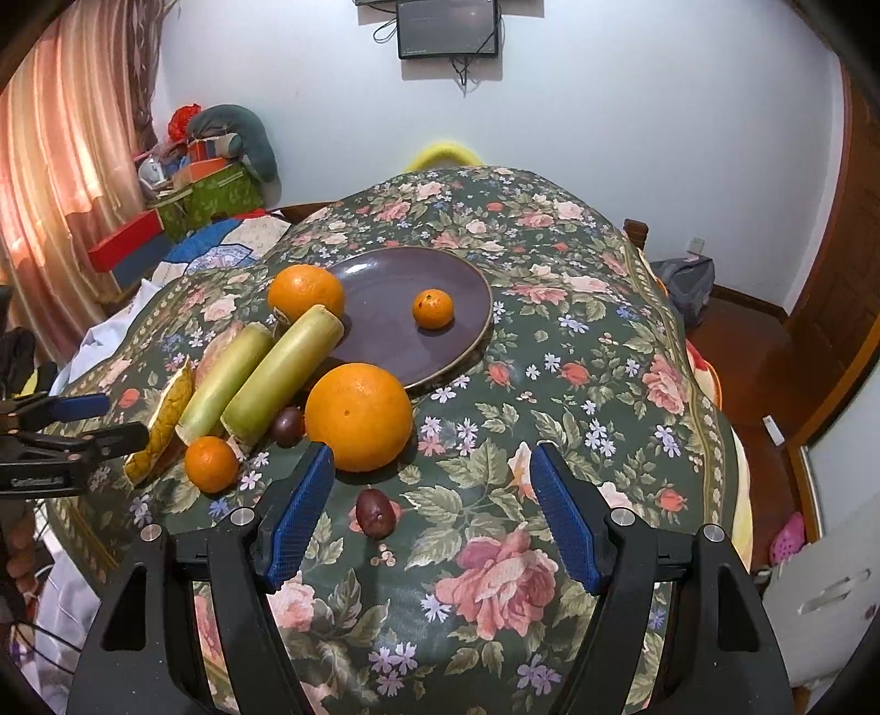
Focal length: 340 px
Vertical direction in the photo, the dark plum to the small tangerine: up.
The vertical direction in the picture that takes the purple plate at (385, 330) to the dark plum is down.
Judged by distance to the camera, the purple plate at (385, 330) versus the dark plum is farther.
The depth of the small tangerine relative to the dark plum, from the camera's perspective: farther.
